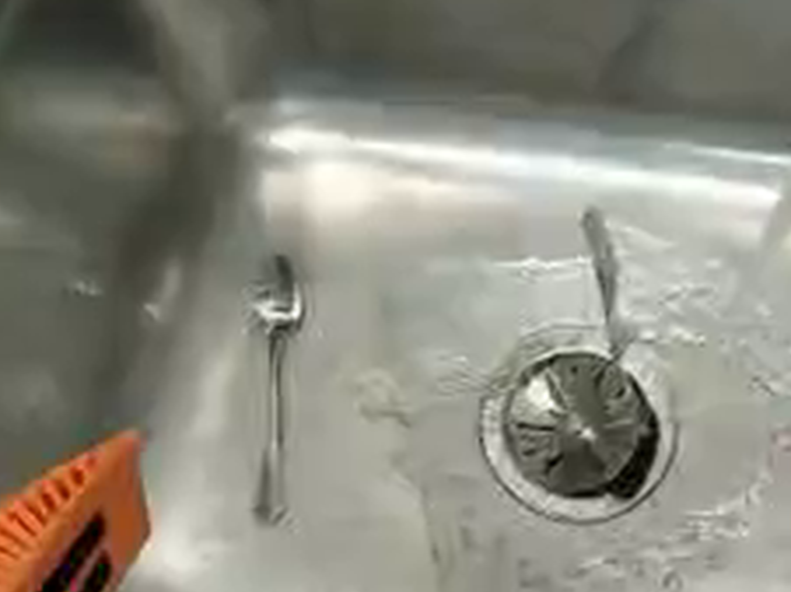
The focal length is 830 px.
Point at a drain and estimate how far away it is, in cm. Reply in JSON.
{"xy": [579, 436], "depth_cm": 48.7}
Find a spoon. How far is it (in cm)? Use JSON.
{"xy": [274, 306], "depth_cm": 50.4}
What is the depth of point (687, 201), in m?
0.517
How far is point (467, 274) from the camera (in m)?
0.519
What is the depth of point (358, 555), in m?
0.466
